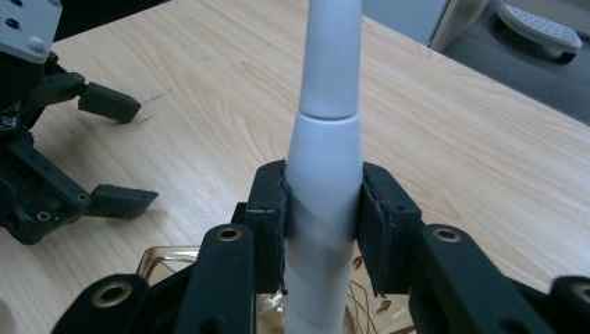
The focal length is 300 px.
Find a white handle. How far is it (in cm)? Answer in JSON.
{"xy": [323, 173], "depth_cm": 8.4}
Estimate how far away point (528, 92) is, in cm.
124.4
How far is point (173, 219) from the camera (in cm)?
21.4
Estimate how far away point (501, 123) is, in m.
0.290
